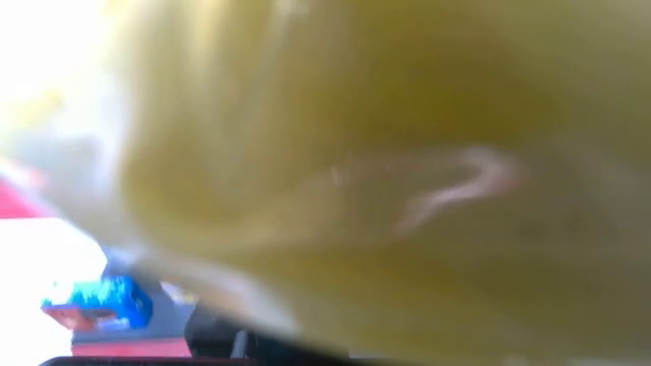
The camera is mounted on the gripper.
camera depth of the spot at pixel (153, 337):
587 mm
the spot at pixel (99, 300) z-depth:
541 mm
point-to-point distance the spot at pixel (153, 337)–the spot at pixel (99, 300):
112 mm
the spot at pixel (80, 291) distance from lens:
539 mm
